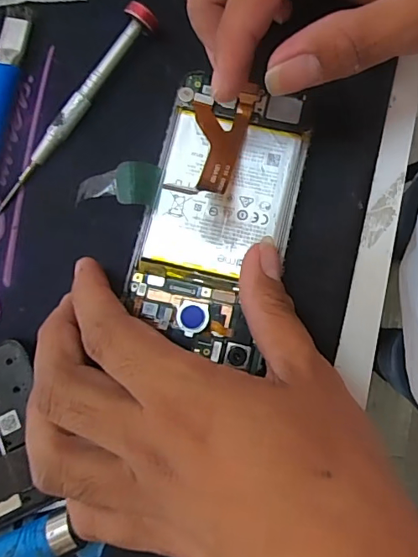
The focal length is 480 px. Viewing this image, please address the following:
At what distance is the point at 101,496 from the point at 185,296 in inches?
3.40

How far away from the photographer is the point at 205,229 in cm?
22.8

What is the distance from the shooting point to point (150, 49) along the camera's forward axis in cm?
24.7

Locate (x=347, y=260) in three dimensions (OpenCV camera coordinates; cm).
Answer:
(6.7, -0.9, 22.5)

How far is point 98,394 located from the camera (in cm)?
18.4

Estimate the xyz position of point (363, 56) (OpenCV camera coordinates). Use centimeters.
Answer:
(5.8, -8.4, 17.2)

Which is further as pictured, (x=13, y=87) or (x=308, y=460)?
(x=13, y=87)

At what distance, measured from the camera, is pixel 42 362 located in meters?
0.194

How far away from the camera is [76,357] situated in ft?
0.652

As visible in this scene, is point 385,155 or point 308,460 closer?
point 308,460

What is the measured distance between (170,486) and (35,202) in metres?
0.151

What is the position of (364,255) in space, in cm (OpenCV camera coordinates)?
(7.6, -1.1, 22.6)

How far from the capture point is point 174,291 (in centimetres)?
22.8

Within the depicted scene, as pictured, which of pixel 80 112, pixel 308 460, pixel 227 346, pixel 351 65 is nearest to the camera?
pixel 308 460

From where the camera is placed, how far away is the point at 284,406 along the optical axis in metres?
0.165

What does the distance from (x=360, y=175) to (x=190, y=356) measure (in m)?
0.122

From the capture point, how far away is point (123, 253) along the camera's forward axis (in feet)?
0.790

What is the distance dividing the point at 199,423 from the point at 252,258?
0.247 ft

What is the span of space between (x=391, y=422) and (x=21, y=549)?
3.802 feet

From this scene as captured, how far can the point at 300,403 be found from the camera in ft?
0.549

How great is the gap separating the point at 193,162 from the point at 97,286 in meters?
0.073

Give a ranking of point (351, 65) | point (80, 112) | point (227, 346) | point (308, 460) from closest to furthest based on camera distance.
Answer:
point (308, 460) < point (351, 65) < point (227, 346) < point (80, 112)
